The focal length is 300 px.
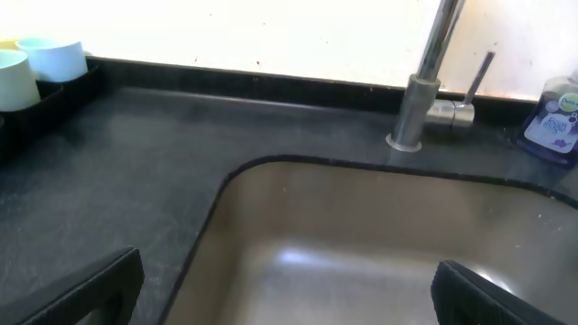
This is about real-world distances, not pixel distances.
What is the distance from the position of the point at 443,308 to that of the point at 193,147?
1.110 ft

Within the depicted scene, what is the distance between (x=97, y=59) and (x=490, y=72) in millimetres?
603

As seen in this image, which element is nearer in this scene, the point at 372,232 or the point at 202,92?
the point at 372,232

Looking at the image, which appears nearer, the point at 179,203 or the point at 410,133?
the point at 179,203

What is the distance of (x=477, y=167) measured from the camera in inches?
14.97

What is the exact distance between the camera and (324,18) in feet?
1.37

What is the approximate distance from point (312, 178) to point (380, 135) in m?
0.13

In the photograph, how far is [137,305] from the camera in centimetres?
21.8

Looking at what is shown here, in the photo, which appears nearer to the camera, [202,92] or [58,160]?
[58,160]

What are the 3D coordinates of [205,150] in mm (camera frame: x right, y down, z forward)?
(-104, -15, 375)

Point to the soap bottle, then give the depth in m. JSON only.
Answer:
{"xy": [555, 116], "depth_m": 0.391}

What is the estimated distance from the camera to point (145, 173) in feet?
1.10

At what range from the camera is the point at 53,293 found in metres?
0.07

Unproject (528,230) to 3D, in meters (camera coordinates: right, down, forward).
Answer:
(0.296, 0.084, 0.368)

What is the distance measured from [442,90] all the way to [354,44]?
0.16 metres

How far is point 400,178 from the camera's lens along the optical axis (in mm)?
363

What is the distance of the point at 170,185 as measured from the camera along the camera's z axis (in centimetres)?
32.2

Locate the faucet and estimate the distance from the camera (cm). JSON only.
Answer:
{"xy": [433, 60], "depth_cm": 34.4}

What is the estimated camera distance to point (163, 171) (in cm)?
34.0
